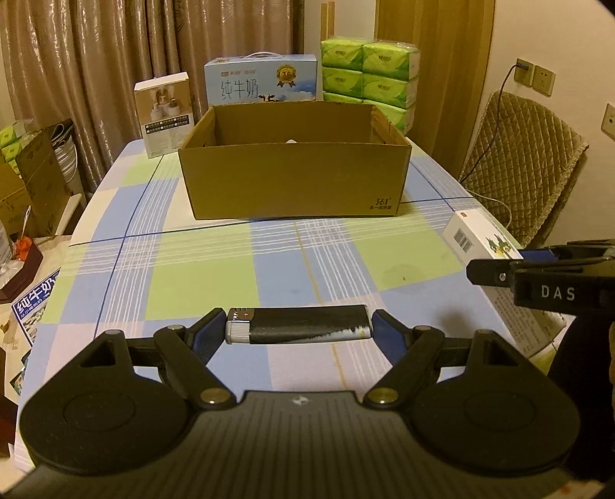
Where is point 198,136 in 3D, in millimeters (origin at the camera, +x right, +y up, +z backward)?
(-167, 179, -428)

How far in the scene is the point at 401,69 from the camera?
22.92 inches

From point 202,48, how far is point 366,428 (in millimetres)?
1624

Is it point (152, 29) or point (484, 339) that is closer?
point (484, 339)

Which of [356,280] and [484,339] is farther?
[356,280]

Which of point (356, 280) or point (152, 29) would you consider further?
point (152, 29)

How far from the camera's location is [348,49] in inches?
24.59

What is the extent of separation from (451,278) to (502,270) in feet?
0.76

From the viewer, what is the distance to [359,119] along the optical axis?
0.54 m

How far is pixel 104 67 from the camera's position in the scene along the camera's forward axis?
1.03 meters

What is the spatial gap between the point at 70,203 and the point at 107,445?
151.8 cm

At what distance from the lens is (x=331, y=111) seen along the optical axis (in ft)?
1.73

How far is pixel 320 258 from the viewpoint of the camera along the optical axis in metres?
0.39

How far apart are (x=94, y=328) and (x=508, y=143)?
45.10 inches

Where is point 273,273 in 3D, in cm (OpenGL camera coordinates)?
(-3.5, -3.6, -37.1)

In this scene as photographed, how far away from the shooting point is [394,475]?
0.04m

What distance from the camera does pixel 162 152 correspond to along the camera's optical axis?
622 millimetres

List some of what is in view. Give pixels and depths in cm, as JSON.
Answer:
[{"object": "cardboard box", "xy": [294, 180], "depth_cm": 40.2}, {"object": "table", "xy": [192, 269], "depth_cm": 37.1}, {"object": "lighter", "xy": [298, 325], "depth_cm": 14.5}]
